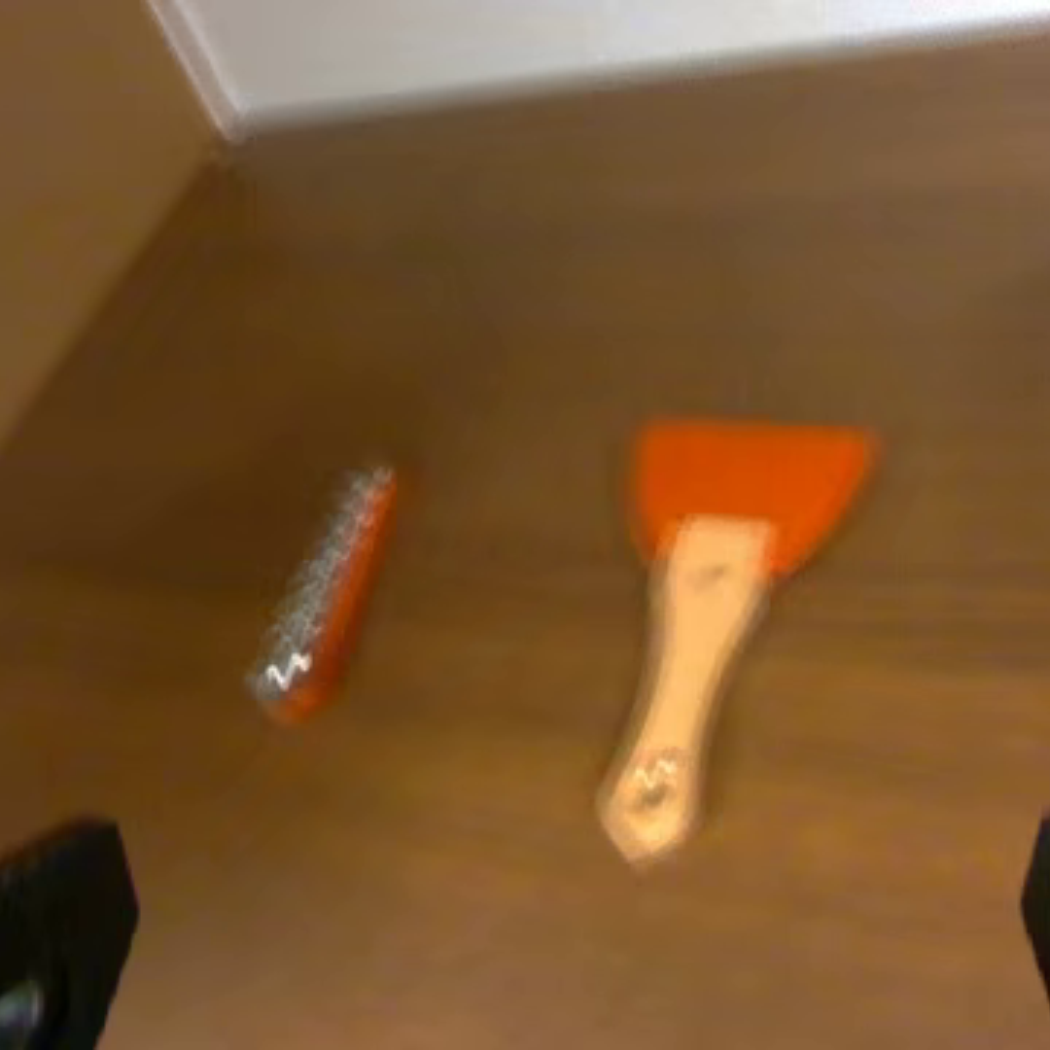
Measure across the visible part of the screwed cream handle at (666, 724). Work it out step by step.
Physical size ≈ 13.2 cm
Endpoints: (626, 857), (730, 516)
Apparent size = √((730 - 626)² + (857 - 516)²) = 357 px
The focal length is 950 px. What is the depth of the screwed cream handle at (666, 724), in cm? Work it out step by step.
Depth = focal length × physical size / apparent size = 950 × 13.2 / 357 = 35.1 cm
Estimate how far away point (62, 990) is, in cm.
8.3
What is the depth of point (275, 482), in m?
0.478
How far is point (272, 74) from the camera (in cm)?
70.9
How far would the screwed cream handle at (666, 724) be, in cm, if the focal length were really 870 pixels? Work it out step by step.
Depth = focal length × physical size / apparent size = 870 × 13.2 / 357 = 32.2 cm
